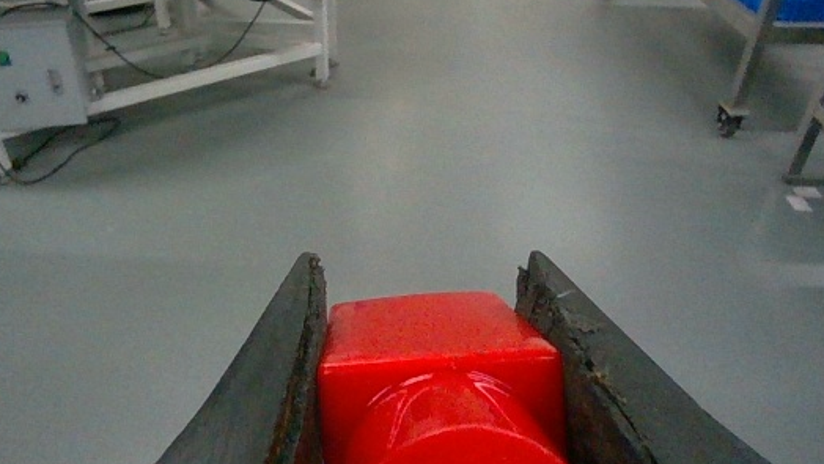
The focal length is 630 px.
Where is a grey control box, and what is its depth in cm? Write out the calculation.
Pixel: (24, 52)
Opposite edges: (18, 11), (34, 128)
Span in the image = √((34 - 18)² + (128 - 11)²) = 118 px
Real span ≈ 33.3 cm
Depth = focal length × real span / span in the image = 630 × 33.3 / 118 = 177.8 cm
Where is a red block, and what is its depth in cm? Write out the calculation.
Pixel: (442, 389)
Opposite edges: (320, 400), (562, 400)
Span in the image = 562 - 320 = 242 px
Real span ≈ 3.1 cm
Depth = focal length × real span / span in the image = 630 × 3.1 / 242 = 8.1 cm
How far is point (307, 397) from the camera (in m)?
0.079
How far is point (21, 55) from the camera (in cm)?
171.8
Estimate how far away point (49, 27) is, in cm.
170.6
